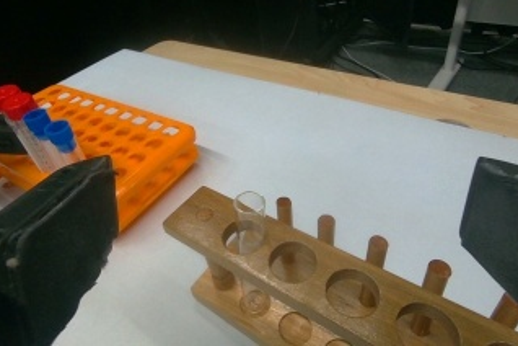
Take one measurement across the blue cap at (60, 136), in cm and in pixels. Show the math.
True size ≈ 2.3 cm
Opposite edges: (53, 121), (69, 152)
Size in the image = sqrt((69 - 53)^2 + (152 - 121)^2) = 35 px
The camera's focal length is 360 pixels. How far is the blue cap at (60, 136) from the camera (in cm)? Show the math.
Distance = focal length * true size / size in the image = 360 * 2.3 / 35 = 23.7 cm
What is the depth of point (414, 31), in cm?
202.0
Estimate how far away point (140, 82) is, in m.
0.54
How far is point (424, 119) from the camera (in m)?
0.38
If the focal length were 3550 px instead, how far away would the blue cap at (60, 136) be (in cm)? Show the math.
Distance = focal length * true size / size in the image = 3550 * 2.3 / 35 = 233.3 cm
